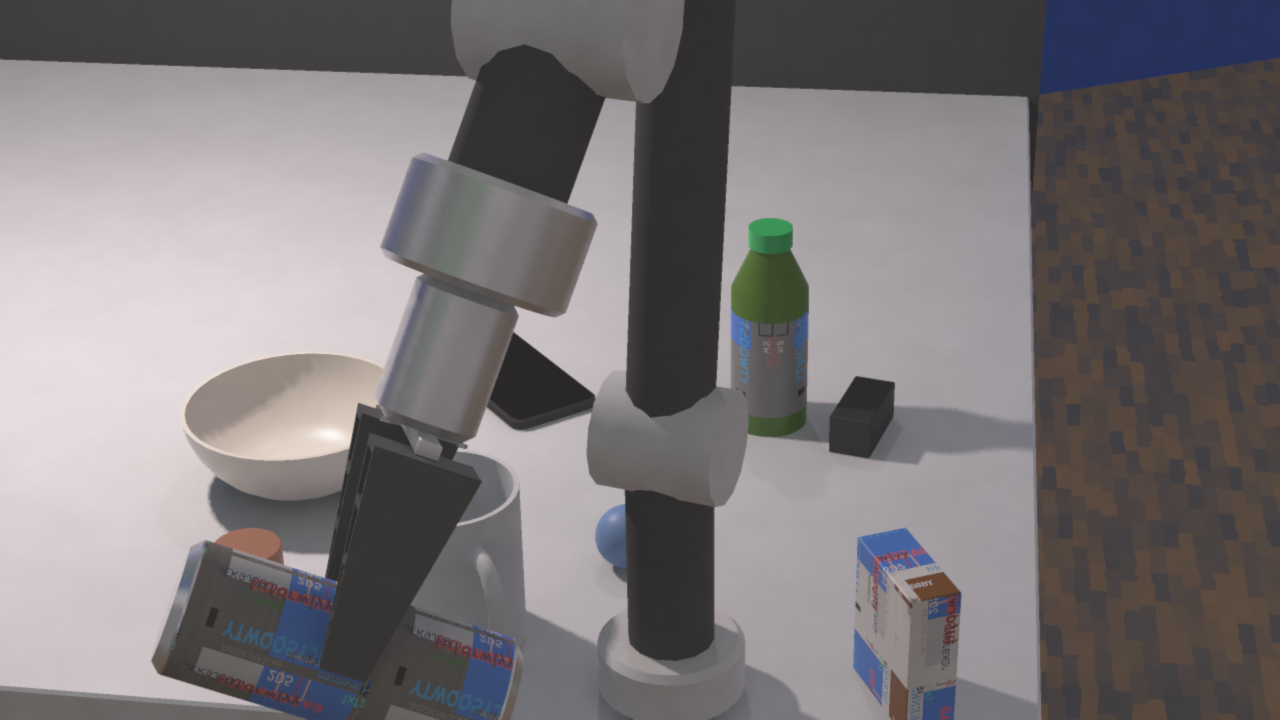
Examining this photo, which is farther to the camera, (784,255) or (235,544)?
(784,255)

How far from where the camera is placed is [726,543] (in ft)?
4.502

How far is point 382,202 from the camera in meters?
1.865

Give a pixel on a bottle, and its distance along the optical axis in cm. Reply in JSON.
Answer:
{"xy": [770, 331], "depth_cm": 145.4}

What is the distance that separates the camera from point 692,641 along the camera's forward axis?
1199 millimetres

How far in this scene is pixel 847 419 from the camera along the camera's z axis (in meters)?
1.455

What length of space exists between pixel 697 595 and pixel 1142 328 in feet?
7.550

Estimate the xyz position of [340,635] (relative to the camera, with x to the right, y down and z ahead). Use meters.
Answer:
(-0.110, 0.101, 0.794)

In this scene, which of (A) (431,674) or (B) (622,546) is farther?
(B) (622,546)

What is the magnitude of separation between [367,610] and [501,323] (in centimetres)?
11.6

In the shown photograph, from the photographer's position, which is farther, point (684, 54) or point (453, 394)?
point (684, 54)

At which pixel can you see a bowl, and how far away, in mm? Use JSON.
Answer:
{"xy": [280, 421], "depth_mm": 1494}

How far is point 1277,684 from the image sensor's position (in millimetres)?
2537

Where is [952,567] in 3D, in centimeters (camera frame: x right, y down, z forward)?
(19.4, 12.9, 134.3)

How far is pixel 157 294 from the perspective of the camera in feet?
5.611

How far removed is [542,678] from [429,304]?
19.38 inches

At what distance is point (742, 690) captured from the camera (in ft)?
4.021

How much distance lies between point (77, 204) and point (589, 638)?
805 mm

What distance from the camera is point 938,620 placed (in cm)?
116.2
